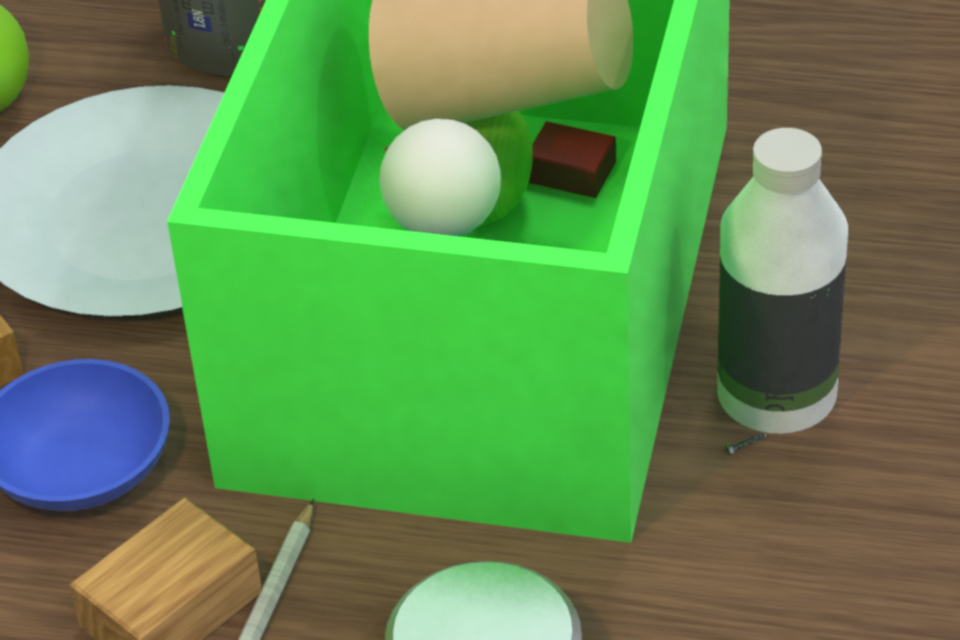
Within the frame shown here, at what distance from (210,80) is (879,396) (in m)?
0.434

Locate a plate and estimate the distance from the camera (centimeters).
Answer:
(100, 199), 136.9 centimeters

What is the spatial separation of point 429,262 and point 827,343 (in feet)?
0.713

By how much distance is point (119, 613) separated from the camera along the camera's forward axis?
1126mm

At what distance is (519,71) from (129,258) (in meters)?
0.247

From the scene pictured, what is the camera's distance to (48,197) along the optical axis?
1.370 m

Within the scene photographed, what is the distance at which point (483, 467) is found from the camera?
1170mm

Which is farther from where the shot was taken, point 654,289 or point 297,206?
point 297,206

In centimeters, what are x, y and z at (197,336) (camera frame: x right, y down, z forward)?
(-12.6, 0.7, 115.0)

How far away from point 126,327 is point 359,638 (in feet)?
0.789

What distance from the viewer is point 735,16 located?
1.461m

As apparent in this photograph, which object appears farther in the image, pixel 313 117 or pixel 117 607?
pixel 313 117

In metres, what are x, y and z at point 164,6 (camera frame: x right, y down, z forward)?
(-0.175, -0.174, 1.428)

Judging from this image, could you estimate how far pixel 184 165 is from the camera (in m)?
1.385

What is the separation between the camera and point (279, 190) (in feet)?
4.046

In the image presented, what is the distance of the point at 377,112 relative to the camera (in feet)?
4.627

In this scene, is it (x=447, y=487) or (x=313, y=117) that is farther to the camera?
(x=313, y=117)

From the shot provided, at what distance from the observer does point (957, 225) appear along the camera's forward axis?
132.7 centimetres
